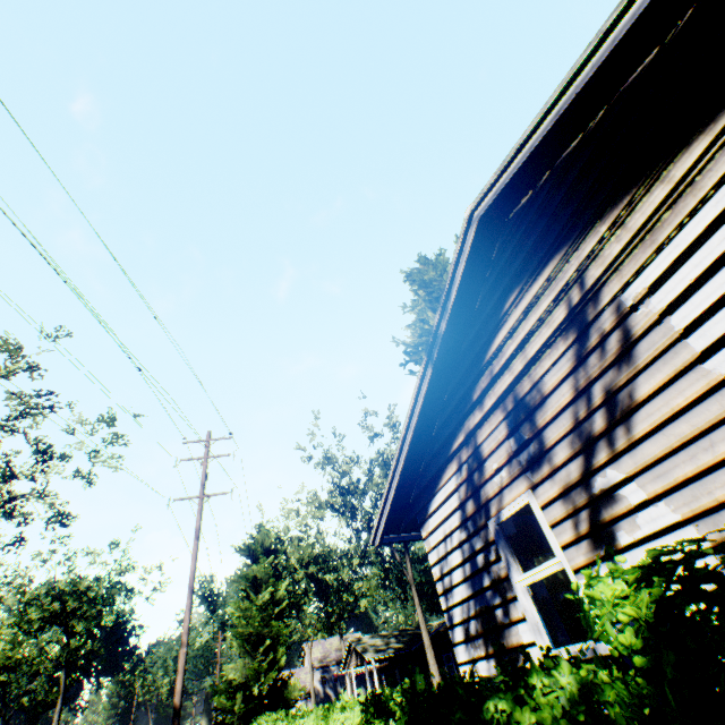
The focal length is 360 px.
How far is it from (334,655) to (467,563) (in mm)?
77775

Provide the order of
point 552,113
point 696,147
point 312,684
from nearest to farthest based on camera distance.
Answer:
point 696,147, point 552,113, point 312,684

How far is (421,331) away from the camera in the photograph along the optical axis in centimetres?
1658

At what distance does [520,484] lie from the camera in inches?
183

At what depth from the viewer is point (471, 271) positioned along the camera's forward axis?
5453 millimetres

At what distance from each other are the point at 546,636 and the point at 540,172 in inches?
220

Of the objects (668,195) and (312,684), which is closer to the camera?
(668,195)

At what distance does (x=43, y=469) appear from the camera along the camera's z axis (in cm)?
2308

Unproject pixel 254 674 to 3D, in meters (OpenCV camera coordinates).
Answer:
(-7.93, 22.87, 26.56)

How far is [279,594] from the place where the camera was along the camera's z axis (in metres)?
31.3

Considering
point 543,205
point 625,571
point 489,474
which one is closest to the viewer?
point 625,571

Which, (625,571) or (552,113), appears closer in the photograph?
(625,571)

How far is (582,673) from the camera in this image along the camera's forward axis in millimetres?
2105

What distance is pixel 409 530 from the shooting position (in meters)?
7.88

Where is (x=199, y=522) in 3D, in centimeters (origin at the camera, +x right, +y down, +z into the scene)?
(-611, 602, 1362)

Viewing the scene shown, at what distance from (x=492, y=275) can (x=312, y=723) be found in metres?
11.2

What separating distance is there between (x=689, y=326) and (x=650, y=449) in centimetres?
110

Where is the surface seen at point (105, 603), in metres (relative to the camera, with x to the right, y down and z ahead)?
(-30.97, 29.05, 43.75)

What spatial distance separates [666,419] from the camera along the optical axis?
3.12m

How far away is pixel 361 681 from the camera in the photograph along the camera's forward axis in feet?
193

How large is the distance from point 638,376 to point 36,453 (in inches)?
1191

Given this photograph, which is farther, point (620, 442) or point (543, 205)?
point (543, 205)

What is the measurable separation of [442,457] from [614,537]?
10.3 ft
